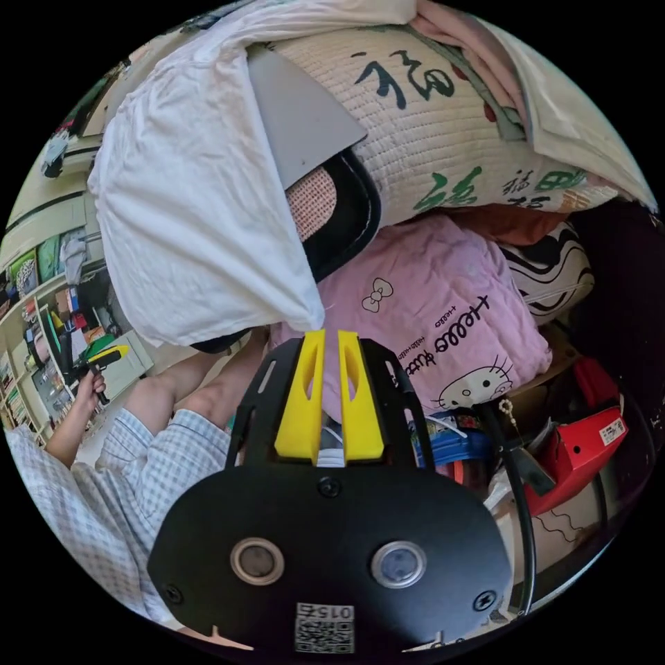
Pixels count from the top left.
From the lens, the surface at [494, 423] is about 15.0 in away.
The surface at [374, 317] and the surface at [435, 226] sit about 9.9 in from each other.
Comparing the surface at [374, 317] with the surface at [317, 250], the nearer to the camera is the surface at [317, 250].
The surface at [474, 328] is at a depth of 13.5 in.
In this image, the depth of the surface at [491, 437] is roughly 14.9 in.
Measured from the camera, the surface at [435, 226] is 13.8 in away.
